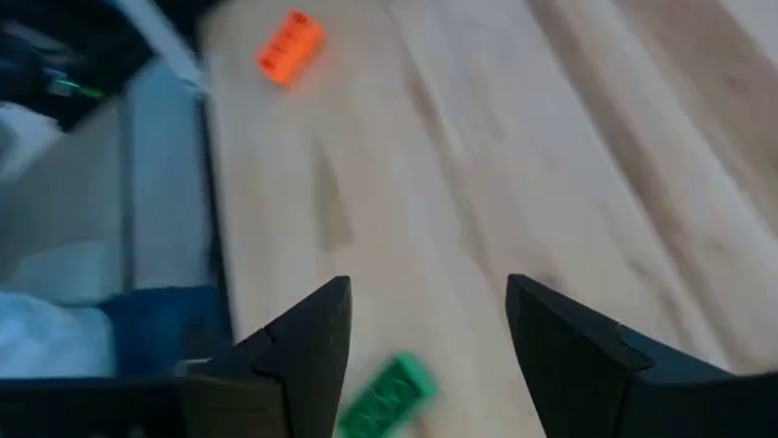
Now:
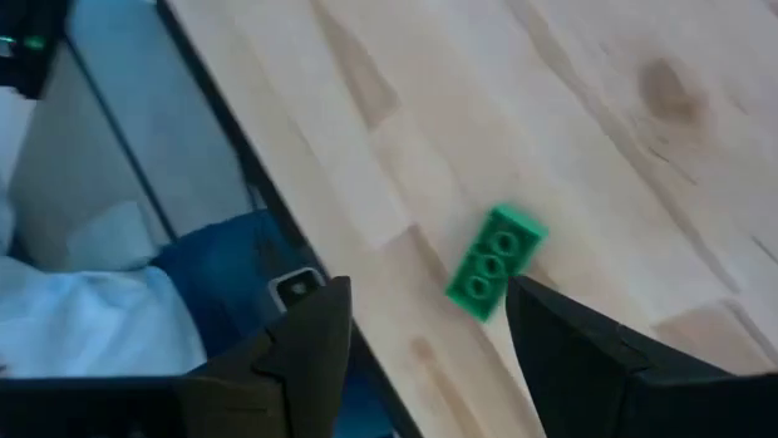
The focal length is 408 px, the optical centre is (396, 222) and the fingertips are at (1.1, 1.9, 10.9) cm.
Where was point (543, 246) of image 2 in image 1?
[429, 403]
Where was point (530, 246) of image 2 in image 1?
[418, 400]
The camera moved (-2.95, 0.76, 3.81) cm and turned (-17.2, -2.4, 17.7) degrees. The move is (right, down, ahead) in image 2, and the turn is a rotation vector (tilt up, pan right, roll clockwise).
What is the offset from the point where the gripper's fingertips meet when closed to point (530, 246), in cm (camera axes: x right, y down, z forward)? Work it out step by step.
Same point in image 1: (418, 400)
Lens distortion: small
Corrected for the turn = (418, 400) rotated by (17.2, 2.4, -17.7) degrees = (464, 254)
Shift in x = 464 - 530 = -66 px
Pixels from centre = 464 - 396 = 68 px
Depth = (focal length * move right - pixels from centre * move ahead) / shift = (408 * (-2.95) - 68 * 3.81) / (-66) = (-1203.6 - 259.08) / (-66) = -1462.68 / (-66) = 22.2 cm
Right of the camera = (x - centre x) * depth / focal length = (530 - 396) * 22.2 / 408 = 7.3 cm
Down from the camera = (y - centre y) * depth / focal length = (246 - 222) * 22.2 / 408 = 1.3 cm
From the fingertips = (right, down, depth) - fingertips = (7.3, 1.3, 22.2) - (1.1, 1.9, 10.9) = (6.2, -0.6, 11.3) cm
Between the fingers? no
